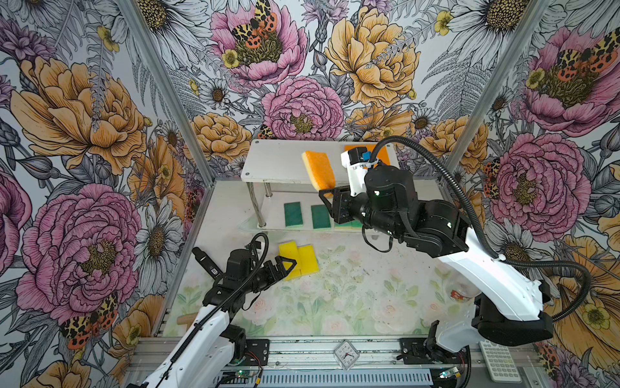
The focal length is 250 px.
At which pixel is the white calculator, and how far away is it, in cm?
(497, 364), 71.7 cm
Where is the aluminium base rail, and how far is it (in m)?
(294, 363), 0.744 m
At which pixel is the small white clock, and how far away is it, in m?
(345, 353), 0.736 m
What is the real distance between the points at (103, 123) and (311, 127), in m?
0.693
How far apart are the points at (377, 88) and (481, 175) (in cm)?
55.9
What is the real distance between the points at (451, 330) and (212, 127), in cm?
111.1
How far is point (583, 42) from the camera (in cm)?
62.7
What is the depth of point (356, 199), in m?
0.474
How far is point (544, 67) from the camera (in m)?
0.734
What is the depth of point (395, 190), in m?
0.367
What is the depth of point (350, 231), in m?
0.970
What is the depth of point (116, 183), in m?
0.693
